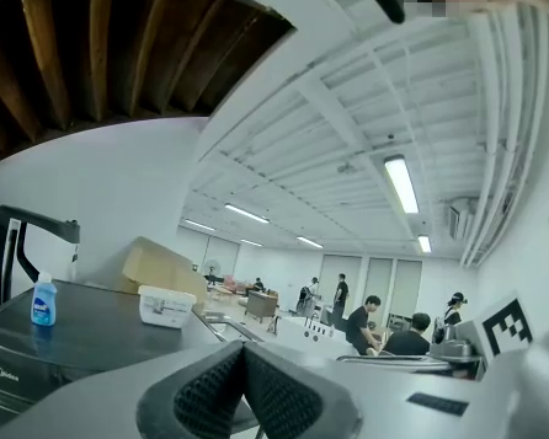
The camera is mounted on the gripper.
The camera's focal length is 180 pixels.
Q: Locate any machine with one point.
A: (88, 325)
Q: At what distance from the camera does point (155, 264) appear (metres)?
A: 0.95
